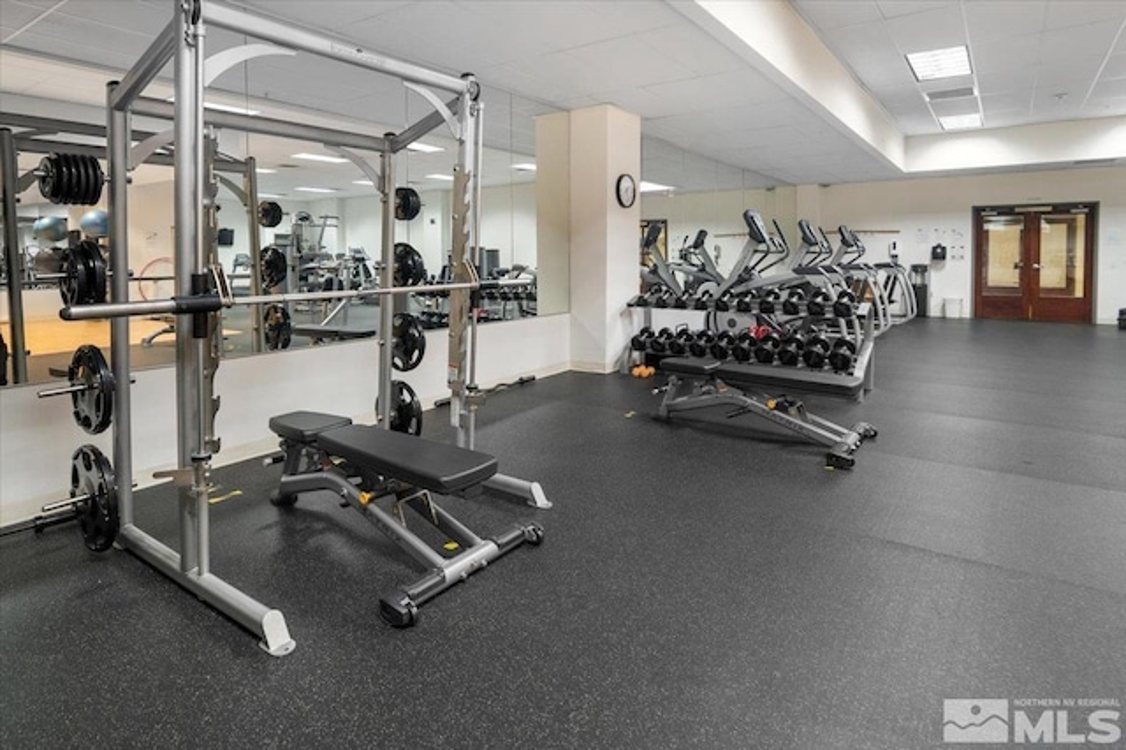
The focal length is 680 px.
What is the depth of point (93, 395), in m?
2.27
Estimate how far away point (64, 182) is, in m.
2.26
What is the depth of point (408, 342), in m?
3.28
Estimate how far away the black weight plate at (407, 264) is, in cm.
320.5
